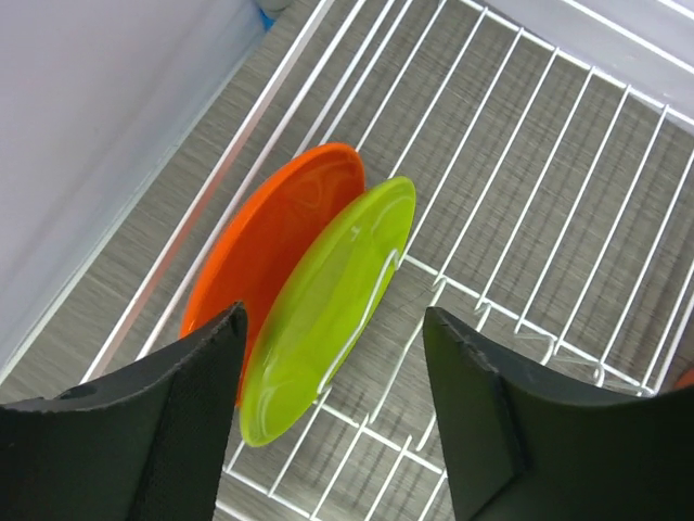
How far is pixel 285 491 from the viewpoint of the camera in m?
0.28

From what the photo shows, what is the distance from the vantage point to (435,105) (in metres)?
0.31

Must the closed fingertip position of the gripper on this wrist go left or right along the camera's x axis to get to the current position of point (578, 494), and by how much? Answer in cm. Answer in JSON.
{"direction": "right", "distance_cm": 3.6}

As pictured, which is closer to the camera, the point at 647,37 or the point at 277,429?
the point at 277,429

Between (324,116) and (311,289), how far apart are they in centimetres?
18.4

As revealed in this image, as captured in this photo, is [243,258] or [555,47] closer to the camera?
[243,258]

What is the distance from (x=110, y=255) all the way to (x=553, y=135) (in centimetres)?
32.7

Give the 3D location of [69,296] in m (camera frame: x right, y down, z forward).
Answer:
(-0.186, 0.023, 0.282)

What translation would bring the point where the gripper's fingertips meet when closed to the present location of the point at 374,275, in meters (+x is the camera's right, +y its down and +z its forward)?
(0.017, -0.012, 0.066)

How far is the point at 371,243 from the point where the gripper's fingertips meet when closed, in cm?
5.3

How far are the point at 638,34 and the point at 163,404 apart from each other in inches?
14.07

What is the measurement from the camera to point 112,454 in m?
0.06

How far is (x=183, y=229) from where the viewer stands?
288 mm

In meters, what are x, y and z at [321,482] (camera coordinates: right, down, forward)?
(-0.017, 0.144, 0.278)

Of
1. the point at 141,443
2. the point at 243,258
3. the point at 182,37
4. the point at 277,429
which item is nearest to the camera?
the point at 141,443

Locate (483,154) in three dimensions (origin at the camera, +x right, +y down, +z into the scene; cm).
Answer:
(9.8, -7.9, 30.9)

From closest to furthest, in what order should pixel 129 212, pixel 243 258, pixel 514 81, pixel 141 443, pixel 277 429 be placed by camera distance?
1. pixel 141 443
2. pixel 243 258
3. pixel 277 429
4. pixel 129 212
5. pixel 514 81

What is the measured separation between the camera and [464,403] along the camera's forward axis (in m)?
0.10

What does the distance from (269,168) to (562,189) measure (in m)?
0.21

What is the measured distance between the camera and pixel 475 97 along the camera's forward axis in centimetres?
31.2

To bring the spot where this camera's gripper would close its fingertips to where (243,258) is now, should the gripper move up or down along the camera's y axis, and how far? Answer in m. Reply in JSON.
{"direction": "up", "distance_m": 0.020}

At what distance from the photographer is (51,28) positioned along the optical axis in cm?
19.2

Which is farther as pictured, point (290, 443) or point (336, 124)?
point (336, 124)

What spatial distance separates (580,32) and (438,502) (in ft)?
1.12

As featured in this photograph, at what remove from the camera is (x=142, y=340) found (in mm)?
282

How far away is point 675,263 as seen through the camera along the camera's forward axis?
30.7cm
